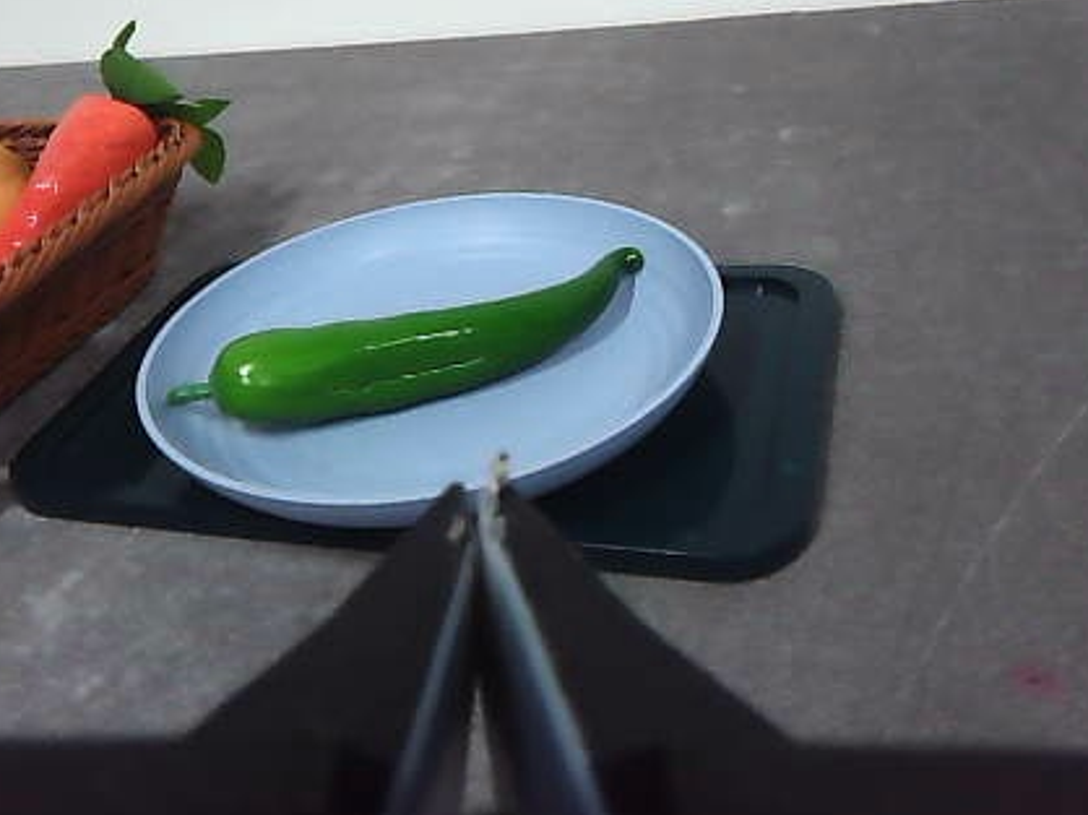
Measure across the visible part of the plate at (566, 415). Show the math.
Physical size ≈ 18.9 cm
Edges: (143, 424), (719, 292)
Apparent size = √((719 - 143)² + (424 - 292)²) = 591 px
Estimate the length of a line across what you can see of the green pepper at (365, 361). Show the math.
Physical size ≈ 14.9 cm
Edges: (184, 403), (605, 306)
Apparent size = √((605 - 184)² + (403 - 306)²) = 432 px
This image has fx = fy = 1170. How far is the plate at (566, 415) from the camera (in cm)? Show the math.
Depth = focal length · physical size / apparent size = 1170 · 18.9 / 591 = 37.4 cm
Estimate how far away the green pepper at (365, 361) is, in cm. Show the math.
Depth = focal length · physical size / apparent size = 1170 · 14.9 / 432 = 40.4 cm
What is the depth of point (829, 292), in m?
0.422
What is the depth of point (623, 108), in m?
0.633
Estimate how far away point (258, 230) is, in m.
0.566
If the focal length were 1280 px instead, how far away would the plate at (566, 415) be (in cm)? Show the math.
Depth = focal length · physical size / apparent size = 1280 · 18.9 / 591 = 40.9 cm
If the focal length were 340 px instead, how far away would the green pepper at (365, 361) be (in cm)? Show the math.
Depth = focal length · physical size / apparent size = 340 · 14.9 / 432 = 11.7 cm
